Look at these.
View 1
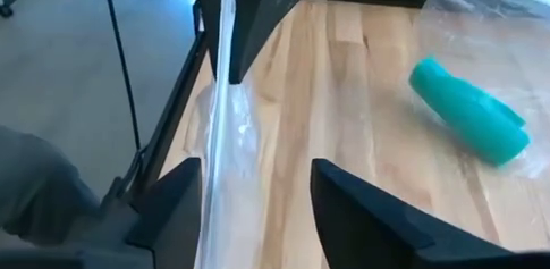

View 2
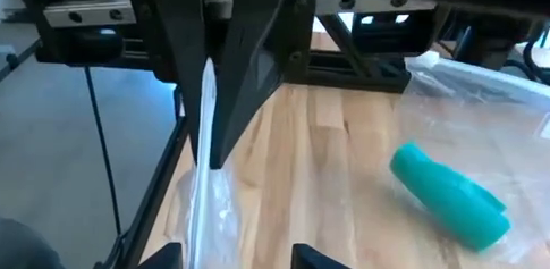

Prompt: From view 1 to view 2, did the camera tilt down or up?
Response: up

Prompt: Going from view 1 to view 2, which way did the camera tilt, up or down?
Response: up

